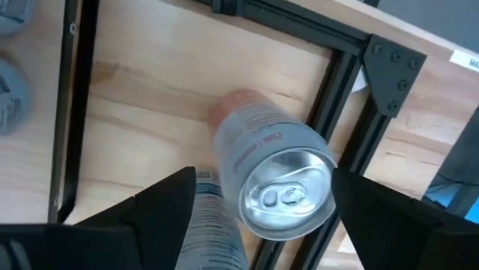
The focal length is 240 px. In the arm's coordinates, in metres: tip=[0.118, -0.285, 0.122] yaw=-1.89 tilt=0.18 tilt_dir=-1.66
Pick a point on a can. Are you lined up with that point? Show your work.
Can: at (277, 164)
Spot straight below the gripper: (263, 174)
Offset right in the picture ≈ 0.006 m
Offset up in the picture ≈ 0.004 m
Picture right, in the arm's axes = (cos(yaw), sin(yaw)) = (cos(-1.89), sin(-1.89)) = (-0.314, -0.949)
Picture up, in the arm's axes = (-sin(yaw), cos(yaw)) = (0.949, -0.314)
Move = offset right * picture right + offset up * picture up = 0.006 * (-0.314, -0.949) + 0.004 * (0.949, -0.314) = (0.002, -0.007) m
Goal = tip + move = (0.118, -0.285) + (0.002, -0.007) = (0.120, -0.292) m
Distance to move = sqrt(0.002^2 + (-0.007)^2) = 0.007 m
Lined up (within 0.02 m)? 0.007 < 0.02, so yes
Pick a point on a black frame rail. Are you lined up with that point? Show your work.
Black frame rail: at (391, 62)
Spot straight below the gripper: (263, 174)
Offset right in the picture ≈ 0.128 m
Offset up in the picture ≈ 0.047 m
Picture right, in the arm's axes = (cos(yaw), sin(yaw)) = (cos(-1.89), sin(-1.89)) = (-0.314, -0.949)
Picture up, in the arm's axes = (-sin(yaw), cos(yaw)) = (0.949, -0.314)
Move = offset right * picture right + offset up * picture up = 0.128 * (-0.314, -0.949) + 0.047 * (0.949, -0.314) = (0.004, -0.136) m
Goal = tip + move = (0.118, -0.285) + (0.004, -0.136) = (0.122, -0.421) m
Distance to move = sqrt(0.004^2 + (-0.136)^2) = 0.136 m
Lined up (within 0.02 m)? 0.136 >= 0.02, so no
